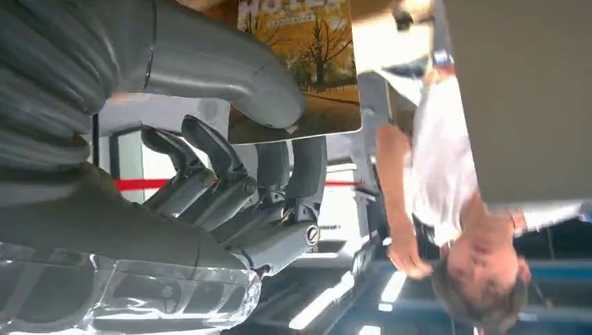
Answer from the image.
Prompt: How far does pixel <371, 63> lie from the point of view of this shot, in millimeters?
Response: 522 millimeters

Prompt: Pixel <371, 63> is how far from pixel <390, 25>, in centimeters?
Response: 10.9 centimeters

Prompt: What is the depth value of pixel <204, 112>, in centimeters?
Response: 159.1 centimeters

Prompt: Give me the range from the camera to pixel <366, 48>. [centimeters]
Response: 46.9 centimeters

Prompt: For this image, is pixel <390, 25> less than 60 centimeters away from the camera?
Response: yes

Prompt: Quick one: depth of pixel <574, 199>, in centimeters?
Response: 18.8 centimeters

